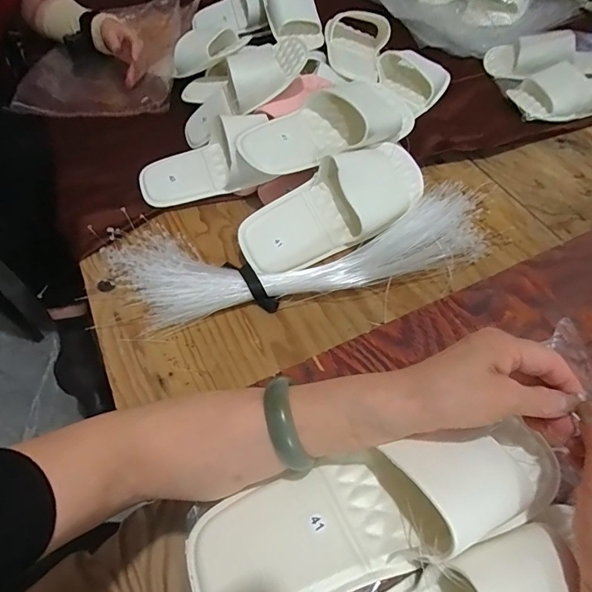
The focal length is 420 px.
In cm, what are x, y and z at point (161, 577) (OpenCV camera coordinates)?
(-13.9, 29.2, 43.0)

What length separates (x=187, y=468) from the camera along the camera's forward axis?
291mm

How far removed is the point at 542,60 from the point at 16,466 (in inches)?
37.56

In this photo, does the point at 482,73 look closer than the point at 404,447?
No

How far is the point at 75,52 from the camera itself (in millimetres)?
808

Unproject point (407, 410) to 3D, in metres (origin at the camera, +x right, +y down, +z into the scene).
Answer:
(0.071, 0.073, 0.265)

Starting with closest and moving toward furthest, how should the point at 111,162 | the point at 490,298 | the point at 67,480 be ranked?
the point at 67,480 → the point at 490,298 → the point at 111,162

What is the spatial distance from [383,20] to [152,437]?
82.0 centimetres

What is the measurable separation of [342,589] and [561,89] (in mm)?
811

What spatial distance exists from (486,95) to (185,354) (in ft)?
2.29

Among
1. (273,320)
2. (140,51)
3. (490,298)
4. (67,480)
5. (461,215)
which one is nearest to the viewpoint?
(67,480)

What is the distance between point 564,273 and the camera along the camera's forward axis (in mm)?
449

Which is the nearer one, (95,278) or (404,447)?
(404,447)

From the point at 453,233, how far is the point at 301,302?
214 millimetres

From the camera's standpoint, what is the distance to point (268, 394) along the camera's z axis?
30.1cm

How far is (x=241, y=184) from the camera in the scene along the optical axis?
0.58 m

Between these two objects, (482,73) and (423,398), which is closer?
(423,398)

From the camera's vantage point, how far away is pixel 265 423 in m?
0.29

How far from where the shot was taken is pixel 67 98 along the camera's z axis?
2.387 ft

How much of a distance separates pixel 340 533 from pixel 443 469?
0.08 meters

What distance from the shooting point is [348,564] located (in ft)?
0.89

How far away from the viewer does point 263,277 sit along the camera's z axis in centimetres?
48.5

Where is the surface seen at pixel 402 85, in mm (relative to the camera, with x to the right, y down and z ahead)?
(193, -379, 748)
